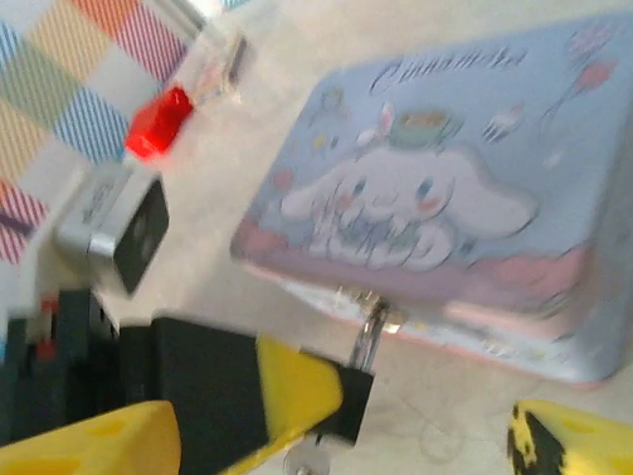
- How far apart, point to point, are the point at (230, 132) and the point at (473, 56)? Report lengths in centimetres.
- roughly 33.3 cm
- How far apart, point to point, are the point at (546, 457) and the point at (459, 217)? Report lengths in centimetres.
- roughly 10.8 cm
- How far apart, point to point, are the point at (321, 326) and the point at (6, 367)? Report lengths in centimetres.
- roughly 18.5 cm
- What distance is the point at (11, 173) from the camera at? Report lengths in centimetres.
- roughly 64.5 cm
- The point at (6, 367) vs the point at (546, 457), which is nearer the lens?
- the point at (546, 457)
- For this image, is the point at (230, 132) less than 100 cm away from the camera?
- yes
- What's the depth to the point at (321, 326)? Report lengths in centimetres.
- roughly 29.6 cm
